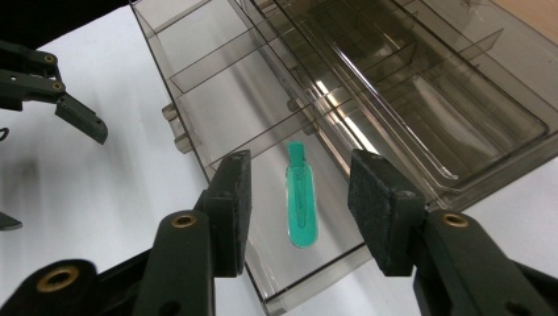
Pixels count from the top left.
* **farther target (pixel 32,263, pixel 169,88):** pixel 32,263
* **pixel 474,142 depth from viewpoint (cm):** 21.3
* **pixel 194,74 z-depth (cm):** 18.7
